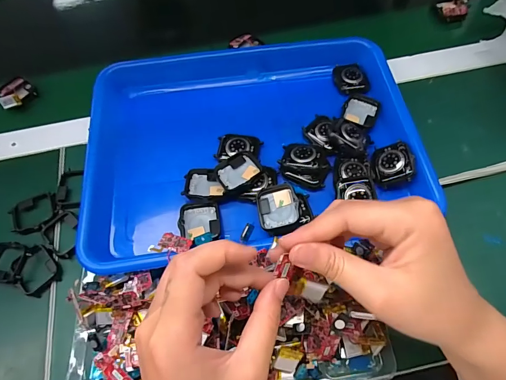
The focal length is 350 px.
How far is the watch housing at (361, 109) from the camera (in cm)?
37.6
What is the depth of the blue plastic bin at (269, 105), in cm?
36.9
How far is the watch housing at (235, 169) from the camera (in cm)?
33.6
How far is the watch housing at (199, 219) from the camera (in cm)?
32.0
